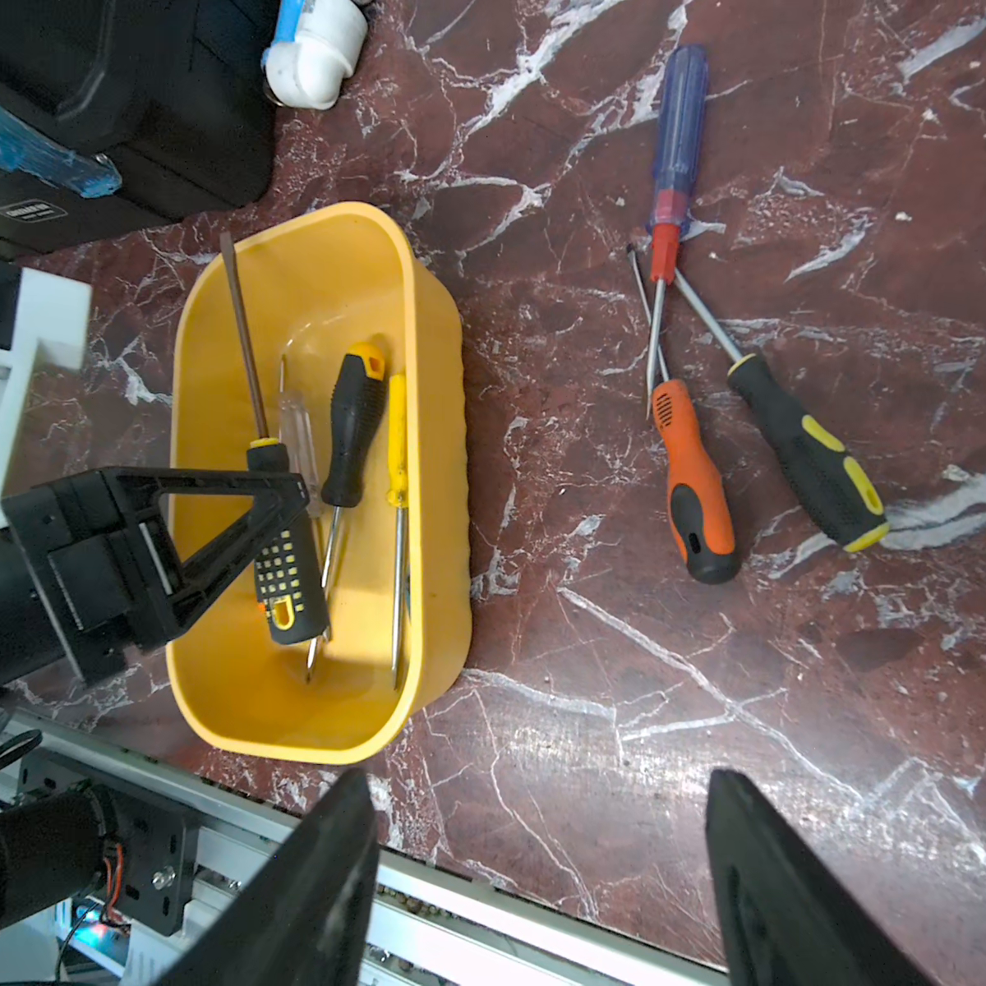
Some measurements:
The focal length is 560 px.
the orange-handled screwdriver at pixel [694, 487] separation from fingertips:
0.157 metres.
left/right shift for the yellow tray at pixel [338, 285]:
Left 0.120 metres.
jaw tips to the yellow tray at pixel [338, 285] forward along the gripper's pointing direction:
0.280 metres.
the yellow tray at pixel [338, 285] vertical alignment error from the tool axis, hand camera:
Up 0.040 metres.
